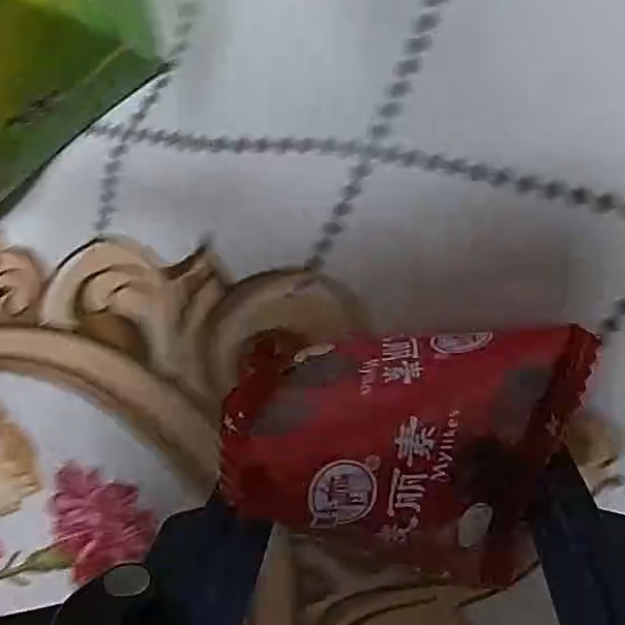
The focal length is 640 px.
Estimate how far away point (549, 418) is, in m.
0.100
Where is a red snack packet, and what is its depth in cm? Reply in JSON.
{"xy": [404, 438], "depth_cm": 9.5}
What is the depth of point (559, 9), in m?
0.094
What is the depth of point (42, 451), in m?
0.161
